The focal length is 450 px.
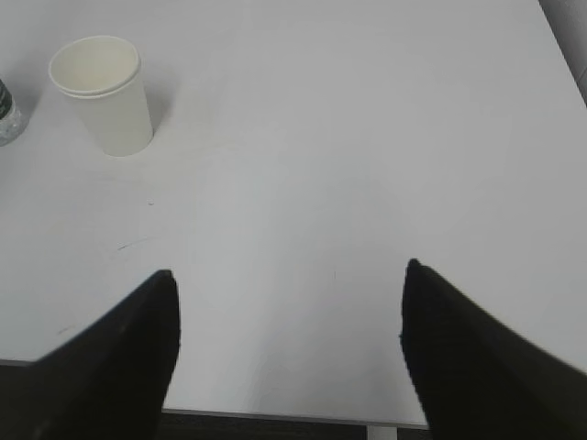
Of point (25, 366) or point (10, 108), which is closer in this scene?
point (25, 366)

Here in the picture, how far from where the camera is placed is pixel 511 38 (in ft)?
1.793

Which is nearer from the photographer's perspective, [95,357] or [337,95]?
[95,357]

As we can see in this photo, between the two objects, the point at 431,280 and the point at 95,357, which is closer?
the point at 95,357

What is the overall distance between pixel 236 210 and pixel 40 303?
168mm

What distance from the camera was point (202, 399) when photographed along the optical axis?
0.312 m

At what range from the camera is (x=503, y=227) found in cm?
39.4

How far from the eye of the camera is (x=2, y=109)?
0.408 metres

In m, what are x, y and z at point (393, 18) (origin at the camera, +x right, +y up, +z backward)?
(0.123, 0.231, -0.565)

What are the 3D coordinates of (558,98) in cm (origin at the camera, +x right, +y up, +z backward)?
(28.2, 11.3, -48.8)

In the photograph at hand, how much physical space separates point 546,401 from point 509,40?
0.574m

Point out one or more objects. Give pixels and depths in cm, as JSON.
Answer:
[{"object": "cup", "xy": [102, 93], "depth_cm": 35.0}]

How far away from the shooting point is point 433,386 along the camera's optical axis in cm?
10.2

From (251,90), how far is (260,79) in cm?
1.9

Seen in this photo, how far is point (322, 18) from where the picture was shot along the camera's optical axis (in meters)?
0.563

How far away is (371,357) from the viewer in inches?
12.97

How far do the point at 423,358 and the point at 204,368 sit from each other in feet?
0.823

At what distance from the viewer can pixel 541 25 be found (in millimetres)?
563
